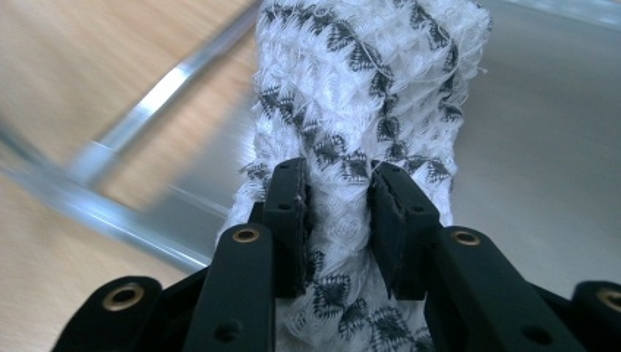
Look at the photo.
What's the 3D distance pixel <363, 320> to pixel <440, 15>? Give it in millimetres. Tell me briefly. The distance of pixel <363, 320> from pixel <440, 15> is about 92 mm.
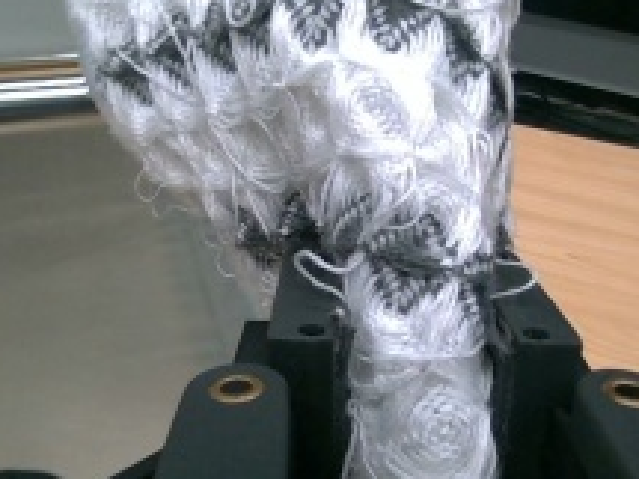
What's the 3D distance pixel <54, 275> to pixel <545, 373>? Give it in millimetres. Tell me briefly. The distance of pixel <54, 275> from pixel <545, 373> is about 340 mm.
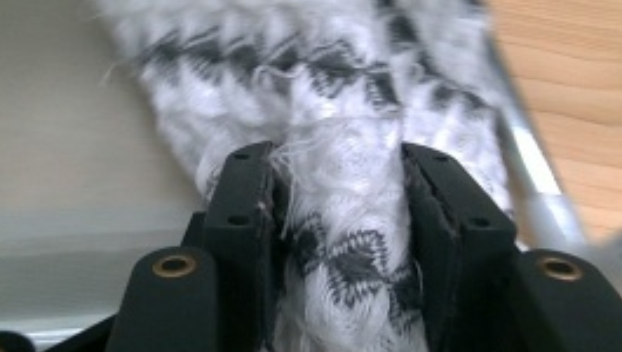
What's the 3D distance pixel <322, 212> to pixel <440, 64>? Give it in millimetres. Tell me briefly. The distance of pixel <322, 212> from pixel <440, 64> is about 44 mm.
